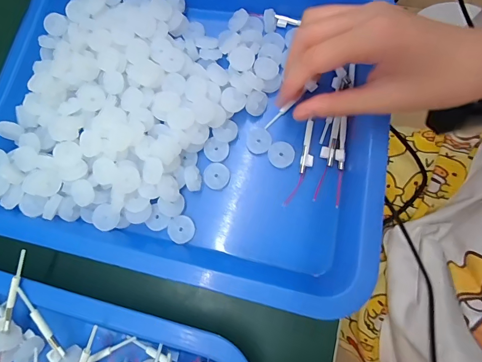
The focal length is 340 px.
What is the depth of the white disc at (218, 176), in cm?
27.6
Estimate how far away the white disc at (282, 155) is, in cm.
27.3
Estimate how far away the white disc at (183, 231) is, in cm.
26.7
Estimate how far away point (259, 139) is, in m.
0.28
